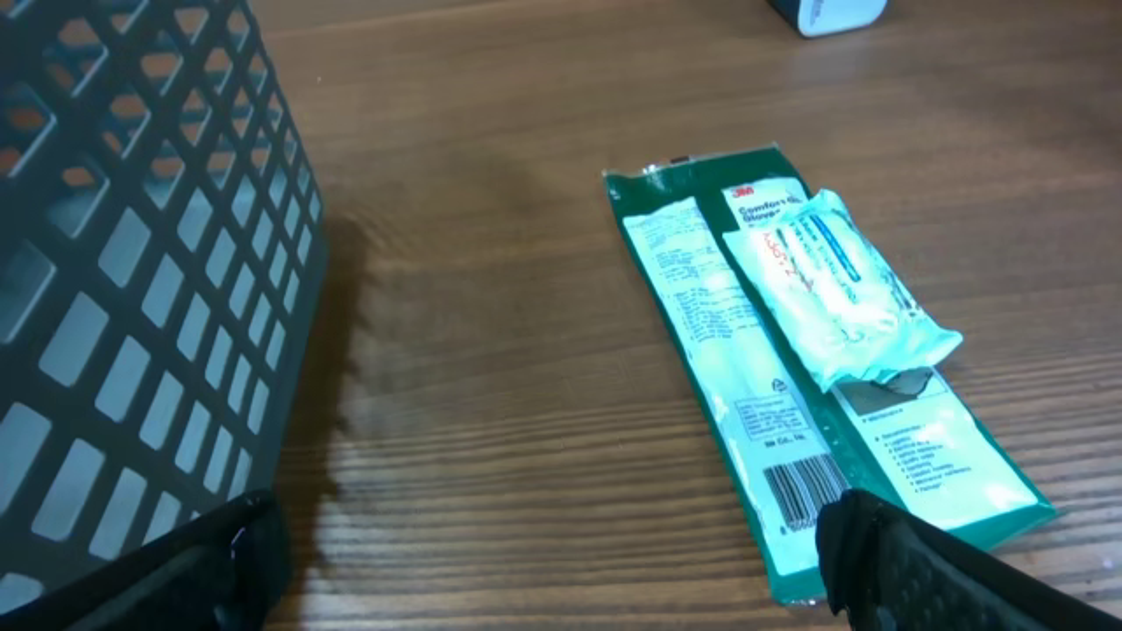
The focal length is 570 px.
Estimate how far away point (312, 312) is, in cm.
35.3
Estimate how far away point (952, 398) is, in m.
0.293
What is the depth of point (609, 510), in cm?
28.8
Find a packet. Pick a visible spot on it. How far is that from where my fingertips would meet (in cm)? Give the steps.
Where the fingertips would meet: at (557, 518), depth ≈ 9.5 cm
Packet: at (863, 332), depth ≈ 29.4 cm
Ahead = object depth - fingertip depth = 29.4 - 9.5 = 19.9 cm
Right of the fingertips ≈ 15.7 cm
Down from the fingertips ≈ -2.6 cm
Distance = √(ahead² + right² + down²) = √(19.9² + 15.7² + (-2.6)²) = 25.5 cm
